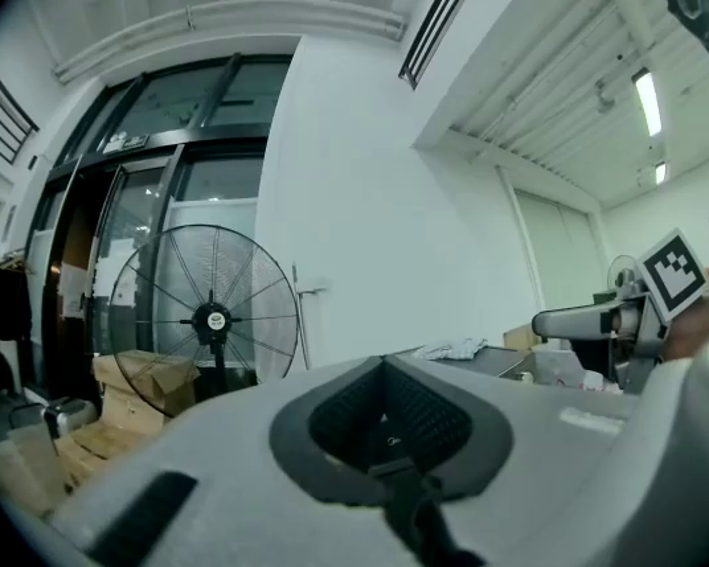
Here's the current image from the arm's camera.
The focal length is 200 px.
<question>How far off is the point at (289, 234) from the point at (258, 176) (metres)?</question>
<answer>0.85 meters</answer>
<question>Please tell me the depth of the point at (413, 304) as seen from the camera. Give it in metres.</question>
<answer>1.21 meters</answer>
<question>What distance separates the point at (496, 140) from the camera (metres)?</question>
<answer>1.47 meters</answer>
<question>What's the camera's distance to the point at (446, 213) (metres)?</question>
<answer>1.38 meters</answer>
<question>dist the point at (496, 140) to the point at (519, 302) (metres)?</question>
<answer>1.69 meters</answer>
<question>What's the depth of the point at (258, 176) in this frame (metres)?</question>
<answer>1.50 meters</answer>
